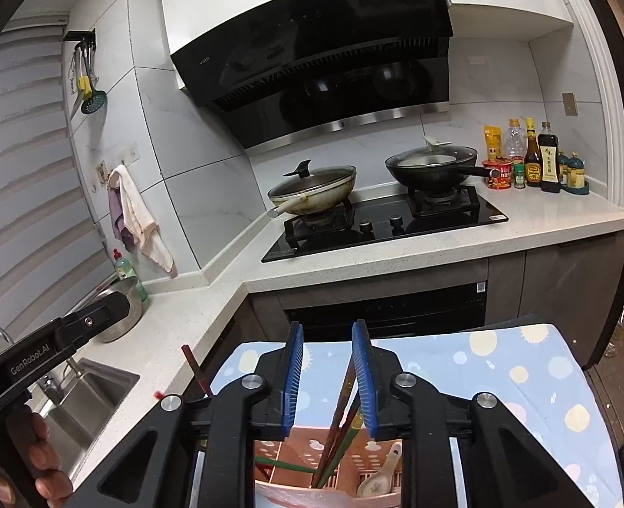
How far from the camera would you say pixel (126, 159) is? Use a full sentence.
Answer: The distance from the camera to pixel (126, 159) comes out to 67.0 centimeters.
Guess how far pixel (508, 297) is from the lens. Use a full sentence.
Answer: By my estimate, pixel (508, 297) is 61.2 centimeters from the camera.
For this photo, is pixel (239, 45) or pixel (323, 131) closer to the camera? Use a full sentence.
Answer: When pixel (239, 45) and pixel (323, 131) are compared by distance to the camera, the closer is pixel (239, 45).
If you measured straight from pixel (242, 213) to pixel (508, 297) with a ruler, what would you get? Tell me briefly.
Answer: From pixel (242, 213) to pixel (508, 297) it is 101.3 centimeters.
